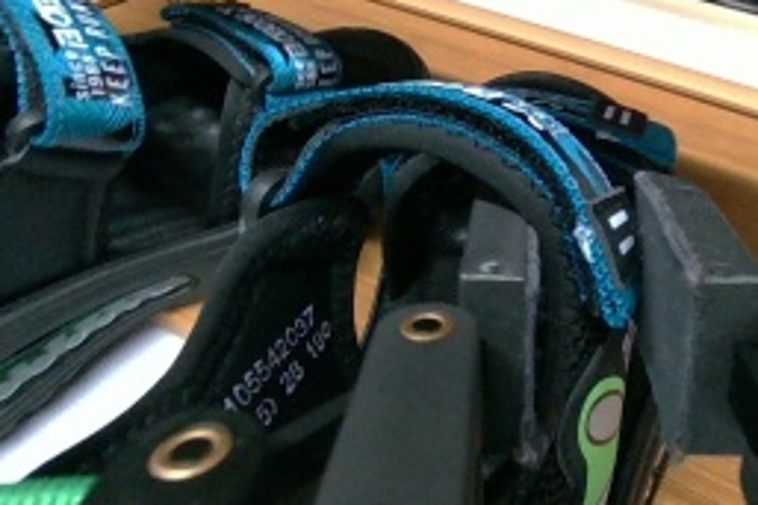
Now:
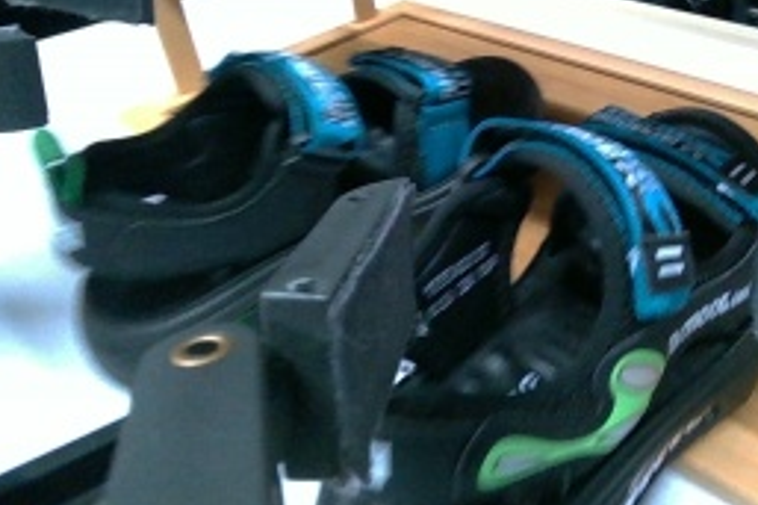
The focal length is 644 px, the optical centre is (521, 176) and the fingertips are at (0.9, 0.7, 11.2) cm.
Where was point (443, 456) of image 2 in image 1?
out of view
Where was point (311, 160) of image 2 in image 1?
[50, 158]
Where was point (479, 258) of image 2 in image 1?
[302, 332]
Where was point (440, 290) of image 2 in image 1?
[255, 396]
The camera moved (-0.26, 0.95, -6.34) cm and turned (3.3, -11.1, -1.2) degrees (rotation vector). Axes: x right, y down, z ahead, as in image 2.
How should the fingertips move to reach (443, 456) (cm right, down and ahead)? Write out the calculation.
Match in image 1: out of view, so can't triangulate
Depth: about 12.8 cm
Right of the camera = (x - centre x) * depth / focal length = (443 - 521) * 12.8 / 644 = -1.6 cm
Down from the camera = (y - centre y) * depth / focal length = (456 - 176) * 12.8 / 644 = 5.6 cm
From the fingertips = (right, down, depth) - fingertips = (-1.6, 5.6, 12.8) - (0.9, 0.7, 11.2) = (-2.5, 4.9, 1.6) cm
Between the fingers? no
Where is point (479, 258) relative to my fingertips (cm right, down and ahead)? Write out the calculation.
Match in image 1: (302, 332)
Lens distortion: small
With the camera's turn undone = (302, 332) rotated by (-3.3, 11.1, 1.2) degrees = (429, 361)
Disparity in y = 361 - 258 = 103 px
Pixels from centre = 361 - 176 = 185 px
Depth = (focal length * move down - pixels from centre * move ahead) / disparity = (644 * 0.95 - 185 * (-6.34)) / 103 = (611.8 - (-1172.9)) / 103 = 1784.7 / 103 = 17.3 cm
Right of the camera = (x - centre x) * depth / focal length = (479 - 521) * 17.3 / 644 = -1.1 cm
Down from the camera = (y - centre y) * depth / focal length = (258 - 176) * 17.3 / 644 = 2.2 cm
From the fingertips = (right, down, depth) - fingertips = (-1.1, 2.2, 17.3) - (0.9, 0.7, 11.2) = (-2.0, 1.5, 6.1) cm
Between the fingers? no
